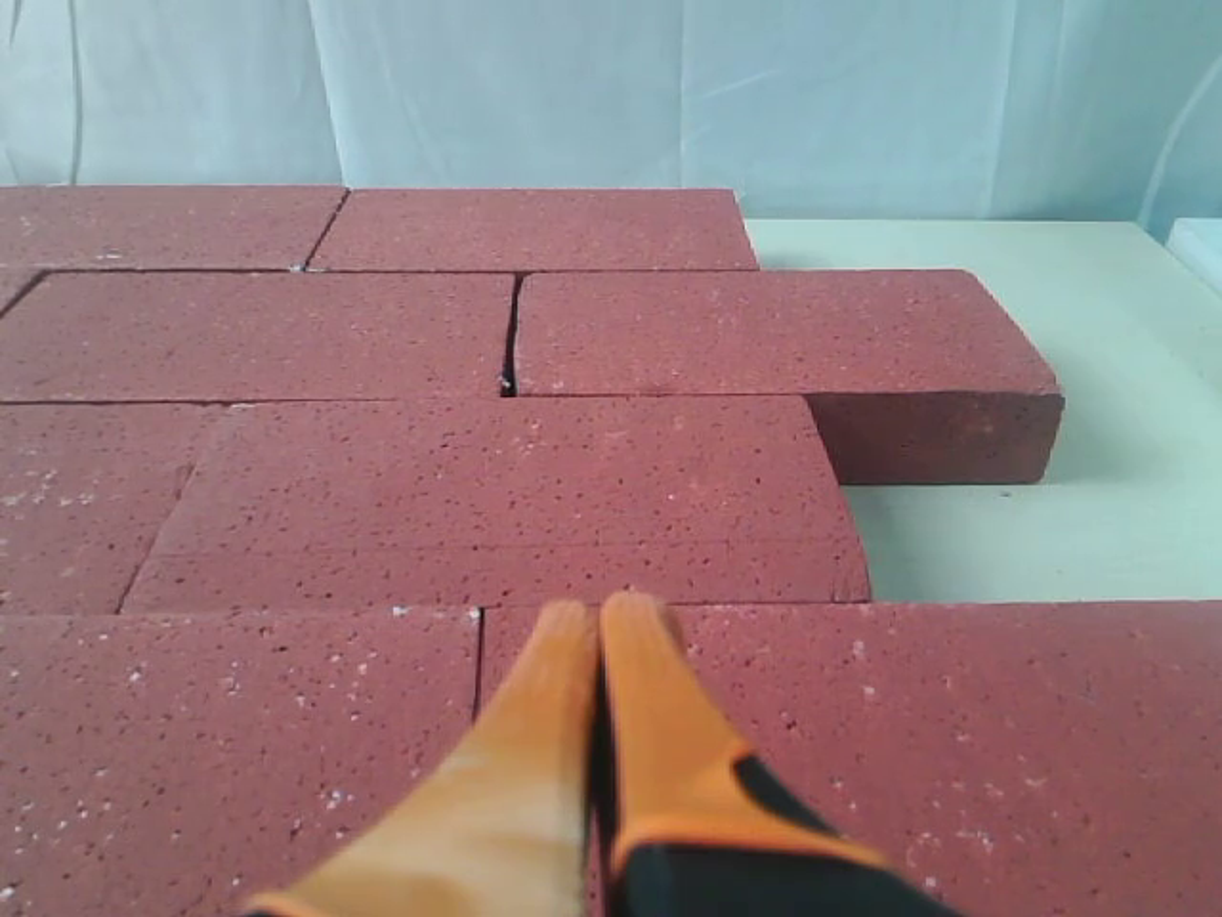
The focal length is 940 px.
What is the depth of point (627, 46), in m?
0.633
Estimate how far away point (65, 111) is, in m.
0.675
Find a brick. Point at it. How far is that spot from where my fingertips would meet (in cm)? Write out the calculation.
Where the fingertips would meet: at (603, 668), depth ≈ 12.0 cm
Brick: at (927, 386), depth ≈ 39.7 cm
Ahead = object depth − fingertip depth = 39.7 − 12.0 = 27.7 cm
Right of the fingertips ≈ 13.5 cm
Down from the fingertips ≈ -4.5 cm
Total distance = √(ahead² + right² + down²) = √(27.7² + 13.5² + (-4.5)²) = 31.1 cm
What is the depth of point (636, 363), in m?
0.413
